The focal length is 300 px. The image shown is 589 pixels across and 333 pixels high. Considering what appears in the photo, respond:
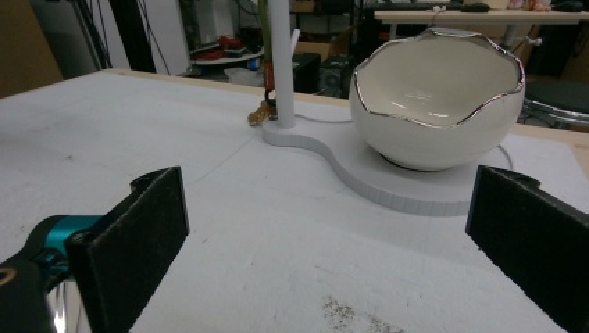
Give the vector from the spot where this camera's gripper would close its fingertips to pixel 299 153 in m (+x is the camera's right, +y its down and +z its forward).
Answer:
(-0.004, -0.020, 0.211)

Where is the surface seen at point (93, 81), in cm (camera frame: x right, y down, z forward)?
(-38.7, -16.4, 57.8)

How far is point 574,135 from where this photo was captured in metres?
0.349

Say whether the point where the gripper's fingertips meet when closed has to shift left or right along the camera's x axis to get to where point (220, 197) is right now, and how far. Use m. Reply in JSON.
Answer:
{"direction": "left", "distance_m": 0.074}

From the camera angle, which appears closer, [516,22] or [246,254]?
[246,254]

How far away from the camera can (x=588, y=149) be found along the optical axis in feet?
1.049

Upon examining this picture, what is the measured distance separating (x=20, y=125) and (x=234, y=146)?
319 mm

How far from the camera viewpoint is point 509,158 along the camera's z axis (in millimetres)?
290

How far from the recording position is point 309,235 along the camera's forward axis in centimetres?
22.5

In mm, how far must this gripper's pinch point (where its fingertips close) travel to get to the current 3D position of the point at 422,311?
118

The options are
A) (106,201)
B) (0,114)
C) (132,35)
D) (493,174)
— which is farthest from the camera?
(132,35)

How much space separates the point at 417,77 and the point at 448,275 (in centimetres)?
19.7

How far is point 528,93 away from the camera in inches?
37.07

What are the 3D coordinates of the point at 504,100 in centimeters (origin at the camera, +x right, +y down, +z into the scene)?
(14.7, -4.6, 20.9)

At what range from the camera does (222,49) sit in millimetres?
2859

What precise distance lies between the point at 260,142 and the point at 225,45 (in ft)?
9.132

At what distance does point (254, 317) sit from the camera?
17.4 cm

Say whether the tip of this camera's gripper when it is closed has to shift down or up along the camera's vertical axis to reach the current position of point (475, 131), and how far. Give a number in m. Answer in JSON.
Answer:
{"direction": "up", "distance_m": 0.031}

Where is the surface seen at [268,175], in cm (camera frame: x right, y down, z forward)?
(-2.5, 0.9, 29.1)

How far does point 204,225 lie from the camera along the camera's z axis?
23.7 centimetres

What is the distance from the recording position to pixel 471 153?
231 millimetres

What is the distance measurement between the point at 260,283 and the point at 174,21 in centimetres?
268.6

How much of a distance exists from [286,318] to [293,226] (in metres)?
0.073

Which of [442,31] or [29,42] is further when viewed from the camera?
[29,42]

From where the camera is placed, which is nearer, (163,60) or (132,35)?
(132,35)

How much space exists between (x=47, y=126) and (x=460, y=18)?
1363mm

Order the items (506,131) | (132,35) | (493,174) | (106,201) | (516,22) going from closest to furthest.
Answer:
1. (493,174)
2. (506,131)
3. (106,201)
4. (516,22)
5. (132,35)
